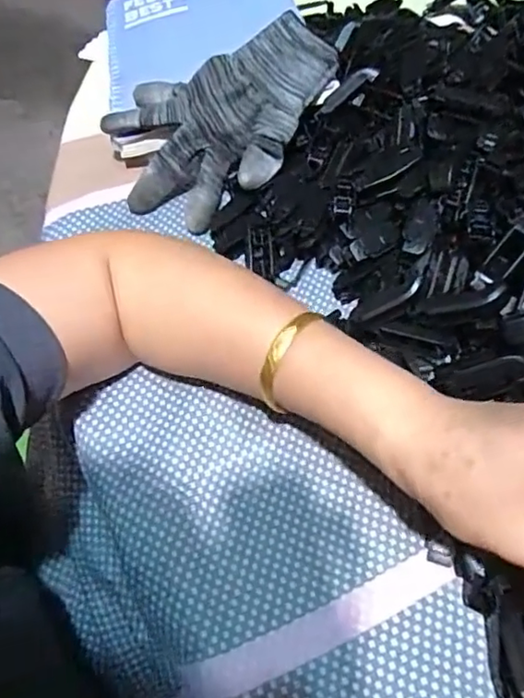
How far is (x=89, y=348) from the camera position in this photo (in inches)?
12.90

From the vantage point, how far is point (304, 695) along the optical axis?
286mm

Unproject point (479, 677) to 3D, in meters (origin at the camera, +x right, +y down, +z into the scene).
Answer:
(0.104, 0.155, 0.290)

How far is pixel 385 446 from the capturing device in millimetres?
247

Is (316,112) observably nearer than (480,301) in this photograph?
No

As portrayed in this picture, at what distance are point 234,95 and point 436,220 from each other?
175 millimetres

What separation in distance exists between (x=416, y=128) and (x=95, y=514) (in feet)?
1.094

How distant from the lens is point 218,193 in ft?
1.370

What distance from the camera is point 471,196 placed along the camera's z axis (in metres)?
0.347

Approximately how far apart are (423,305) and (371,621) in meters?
0.169

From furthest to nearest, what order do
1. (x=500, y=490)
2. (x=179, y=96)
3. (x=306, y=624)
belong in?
(x=179, y=96) > (x=306, y=624) > (x=500, y=490)

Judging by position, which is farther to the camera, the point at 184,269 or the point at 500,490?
the point at 184,269

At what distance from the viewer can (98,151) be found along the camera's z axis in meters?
0.493

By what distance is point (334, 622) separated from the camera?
0.982 ft

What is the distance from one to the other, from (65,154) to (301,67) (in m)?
0.221

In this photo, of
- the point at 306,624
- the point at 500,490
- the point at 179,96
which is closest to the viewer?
the point at 500,490

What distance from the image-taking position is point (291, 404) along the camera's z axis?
0.283m

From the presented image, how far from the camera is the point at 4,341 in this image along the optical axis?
270 millimetres

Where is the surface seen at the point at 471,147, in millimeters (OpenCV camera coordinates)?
(136, -133, 363)

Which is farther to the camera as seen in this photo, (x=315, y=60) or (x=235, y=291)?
(x=315, y=60)

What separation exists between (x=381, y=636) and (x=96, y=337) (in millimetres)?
216

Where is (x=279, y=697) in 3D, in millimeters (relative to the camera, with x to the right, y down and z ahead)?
(8, 162, 285)
